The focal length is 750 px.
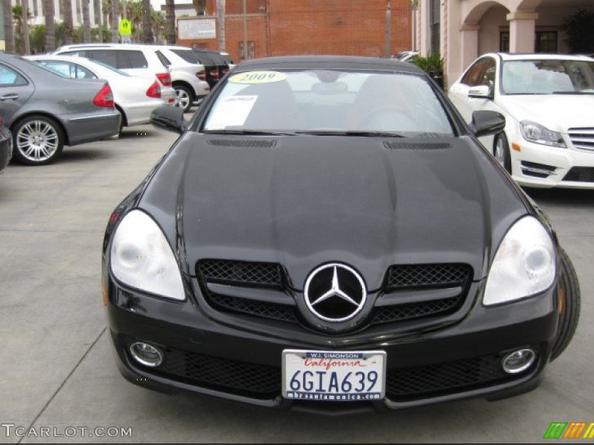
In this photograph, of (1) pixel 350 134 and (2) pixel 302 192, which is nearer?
(2) pixel 302 192

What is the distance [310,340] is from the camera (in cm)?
253

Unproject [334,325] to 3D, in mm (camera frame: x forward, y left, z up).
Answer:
(2544, -128, -352)

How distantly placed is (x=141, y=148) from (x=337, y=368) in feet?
32.4

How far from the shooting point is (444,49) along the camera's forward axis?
24.2 meters

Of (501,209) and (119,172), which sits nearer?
(501,209)

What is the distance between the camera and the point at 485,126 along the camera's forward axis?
4.49m

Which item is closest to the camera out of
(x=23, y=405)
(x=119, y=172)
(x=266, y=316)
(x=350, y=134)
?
(x=266, y=316)

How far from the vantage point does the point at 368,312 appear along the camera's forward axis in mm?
2553

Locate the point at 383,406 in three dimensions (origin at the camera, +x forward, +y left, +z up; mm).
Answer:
(2609, -302, -640)

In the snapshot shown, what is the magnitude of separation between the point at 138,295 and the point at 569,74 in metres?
6.76

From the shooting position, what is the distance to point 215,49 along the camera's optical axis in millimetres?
50727

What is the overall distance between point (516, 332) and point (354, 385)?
0.61 metres

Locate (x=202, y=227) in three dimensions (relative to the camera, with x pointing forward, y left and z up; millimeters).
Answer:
(2820, 355, -20)

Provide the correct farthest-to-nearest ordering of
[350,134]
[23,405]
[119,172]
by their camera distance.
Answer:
[119,172], [350,134], [23,405]

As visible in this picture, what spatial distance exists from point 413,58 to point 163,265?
2601cm

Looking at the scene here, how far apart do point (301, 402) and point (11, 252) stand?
145 inches

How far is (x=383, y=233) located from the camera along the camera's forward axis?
275 centimetres

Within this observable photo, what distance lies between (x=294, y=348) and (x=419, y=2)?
29.1m

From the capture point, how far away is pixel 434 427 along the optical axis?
9.67ft

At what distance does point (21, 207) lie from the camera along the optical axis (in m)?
7.25

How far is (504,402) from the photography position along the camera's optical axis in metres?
3.18
